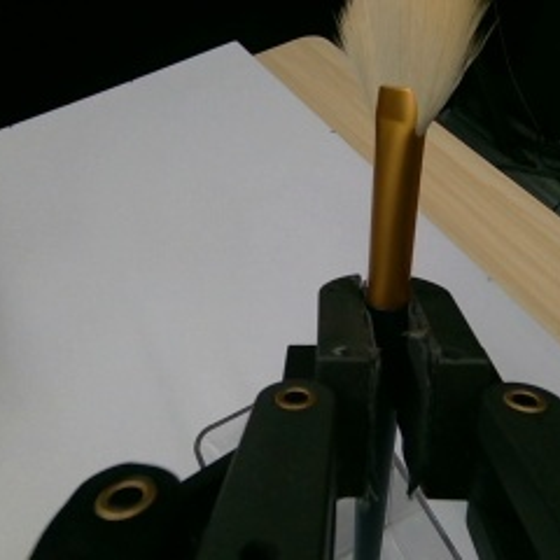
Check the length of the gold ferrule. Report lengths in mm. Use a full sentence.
The physical length of the gold ferrule comes to roughly 38 millimetres.
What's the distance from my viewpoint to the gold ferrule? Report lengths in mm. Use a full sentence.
The gold ferrule lies at roughly 81 millimetres from the camera.
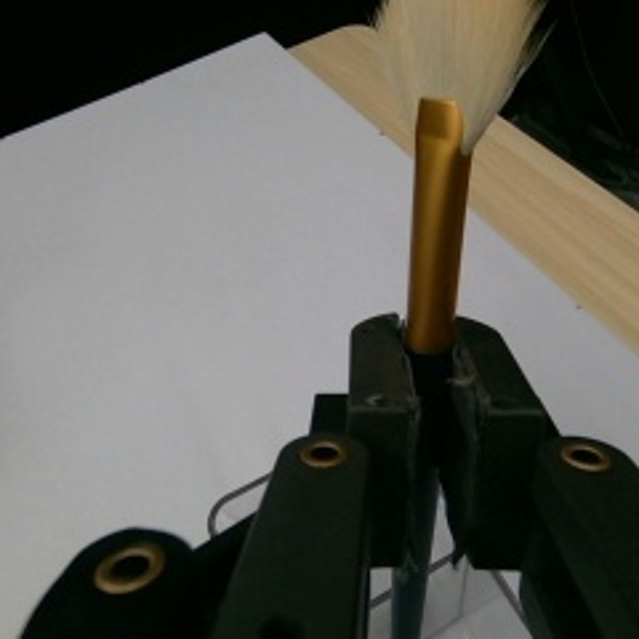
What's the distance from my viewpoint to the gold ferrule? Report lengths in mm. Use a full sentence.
The gold ferrule lies at roughly 81 millimetres from the camera.
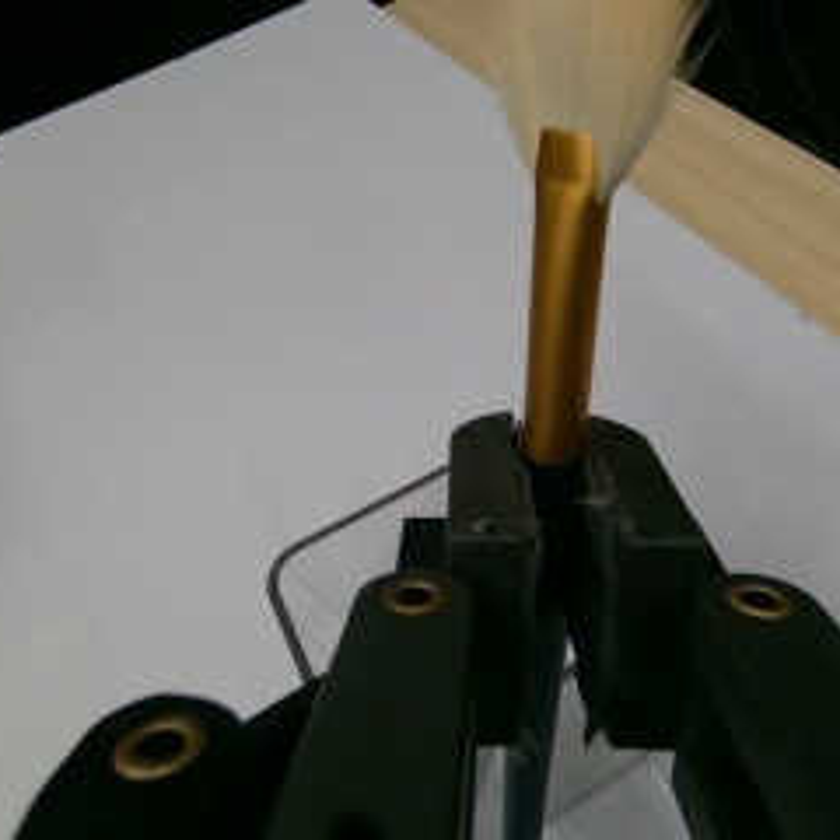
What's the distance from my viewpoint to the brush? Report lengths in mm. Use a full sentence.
The brush lies at roughly 76 millimetres from the camera.
